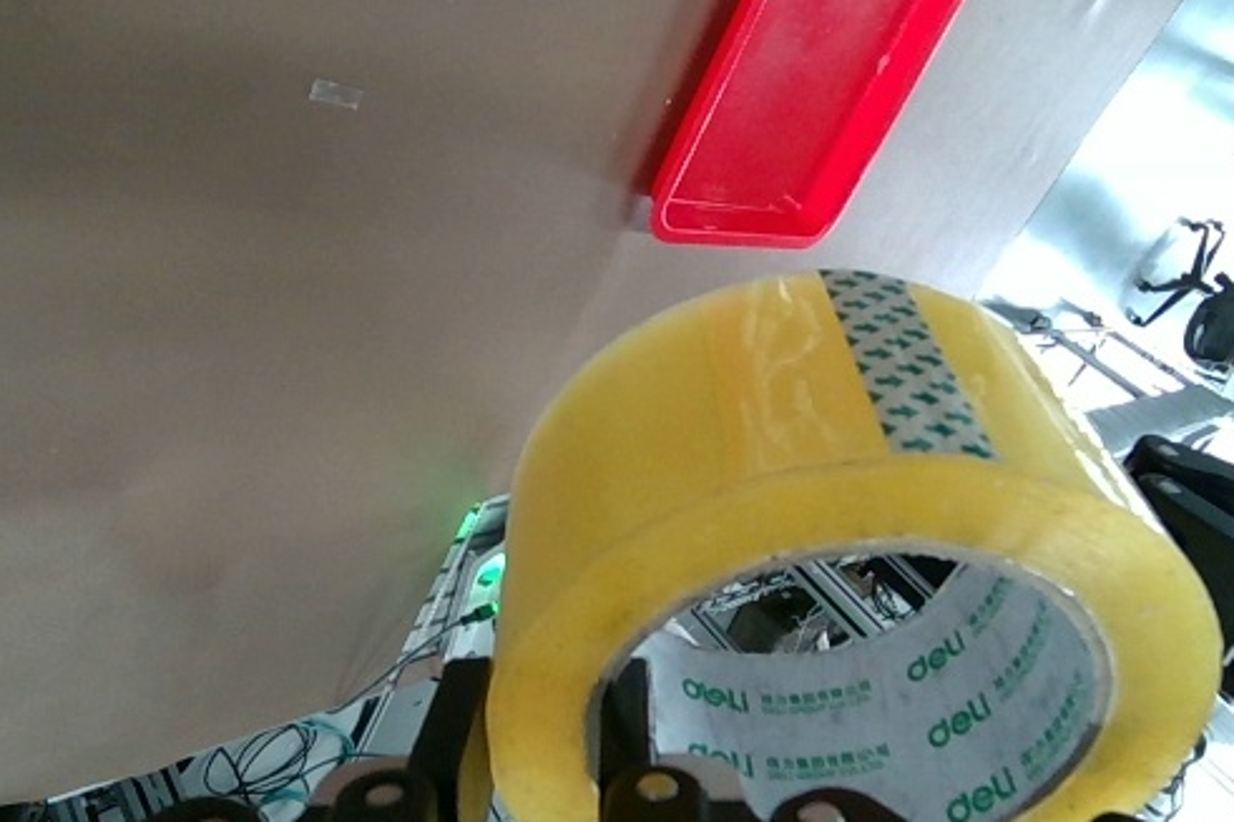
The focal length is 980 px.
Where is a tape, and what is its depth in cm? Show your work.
Pixel: (833, 416)
Edges: (506, 576), (1195, 576)
Span in pixels = 1195 - 506 = 689 px
Actual span ≈ 9.3 cm
Distance from the camera = focal length * actual span / span in pixels = 980 * 9.3 / 689 = 13.2 cm
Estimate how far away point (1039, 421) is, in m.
0.131
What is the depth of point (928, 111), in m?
1.019
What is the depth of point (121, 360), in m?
0.585
